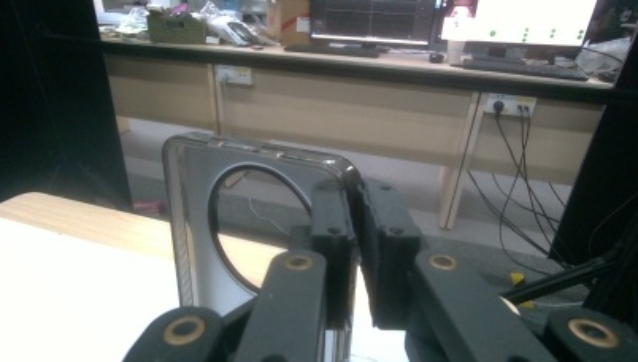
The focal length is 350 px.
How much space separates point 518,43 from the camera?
1551 millimetres

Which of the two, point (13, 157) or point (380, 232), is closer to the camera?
point (380, 232)

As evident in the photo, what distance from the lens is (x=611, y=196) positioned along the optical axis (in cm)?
108.0

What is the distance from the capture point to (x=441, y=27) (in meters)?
1.590

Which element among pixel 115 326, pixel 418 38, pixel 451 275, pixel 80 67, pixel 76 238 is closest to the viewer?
pixel 451 275

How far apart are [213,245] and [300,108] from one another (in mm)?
1502

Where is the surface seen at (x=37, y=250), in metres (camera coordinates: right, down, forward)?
(-0.365, 0.090, 0.443)

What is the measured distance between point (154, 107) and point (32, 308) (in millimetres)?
1671

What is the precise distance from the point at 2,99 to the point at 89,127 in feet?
0.866

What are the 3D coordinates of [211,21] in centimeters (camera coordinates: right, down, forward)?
(-51.6, -77.0, 166.2)

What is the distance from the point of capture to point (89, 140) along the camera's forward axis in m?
1.364

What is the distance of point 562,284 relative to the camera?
1101 mm

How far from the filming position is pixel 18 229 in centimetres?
47.8

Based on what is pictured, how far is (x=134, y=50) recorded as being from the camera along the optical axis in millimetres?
1298

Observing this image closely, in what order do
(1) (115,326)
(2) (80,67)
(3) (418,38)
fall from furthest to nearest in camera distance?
(3) (418,38) > (2) (80,67) > (1) (115,326)

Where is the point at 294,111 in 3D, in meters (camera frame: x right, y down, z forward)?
(-0.116, -0.329, 1.647)

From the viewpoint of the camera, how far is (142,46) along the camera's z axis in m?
1.295

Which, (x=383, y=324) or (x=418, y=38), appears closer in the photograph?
(x=383, y=324)

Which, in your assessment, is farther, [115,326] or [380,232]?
[115,326]

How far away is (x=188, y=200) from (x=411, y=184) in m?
2.039

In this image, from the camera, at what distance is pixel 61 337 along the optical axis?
33.1cm

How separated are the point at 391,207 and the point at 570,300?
4.895 feet

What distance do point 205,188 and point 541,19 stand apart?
181.1cm
